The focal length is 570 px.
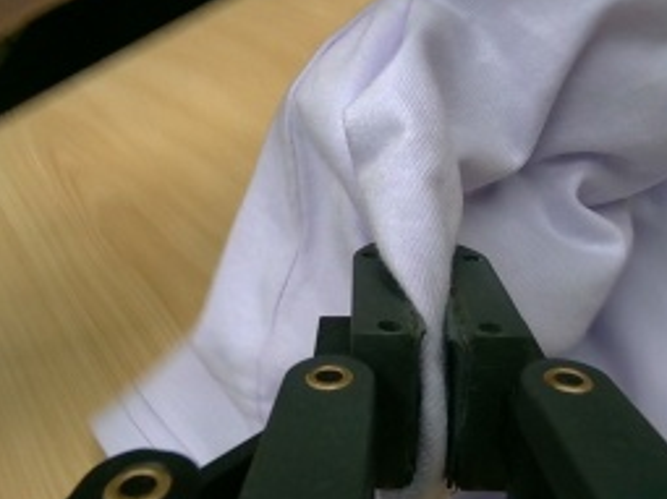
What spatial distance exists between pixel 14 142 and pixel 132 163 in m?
0.135

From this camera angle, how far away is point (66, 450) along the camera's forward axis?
0.212 metres

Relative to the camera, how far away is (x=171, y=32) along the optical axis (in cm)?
50.4

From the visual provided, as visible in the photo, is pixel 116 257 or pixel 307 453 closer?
pixel 307 453

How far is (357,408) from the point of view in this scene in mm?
64

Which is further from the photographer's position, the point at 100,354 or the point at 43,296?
the point at 43,296

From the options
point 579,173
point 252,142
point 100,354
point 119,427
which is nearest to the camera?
point 579,173

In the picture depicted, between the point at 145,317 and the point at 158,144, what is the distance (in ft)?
0.488

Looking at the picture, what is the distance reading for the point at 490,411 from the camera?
7.5 centimetres

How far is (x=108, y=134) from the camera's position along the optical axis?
1.291 feet

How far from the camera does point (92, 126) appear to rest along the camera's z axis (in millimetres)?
410

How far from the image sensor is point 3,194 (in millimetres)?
372

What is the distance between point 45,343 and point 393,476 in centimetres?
22.4

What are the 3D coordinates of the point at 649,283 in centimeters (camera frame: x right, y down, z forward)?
(11.0, 1.2, 19.0)

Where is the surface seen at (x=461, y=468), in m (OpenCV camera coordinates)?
(0.018, 0.030, 0.077)

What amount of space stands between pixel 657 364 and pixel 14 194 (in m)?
0.367

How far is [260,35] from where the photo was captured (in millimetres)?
447
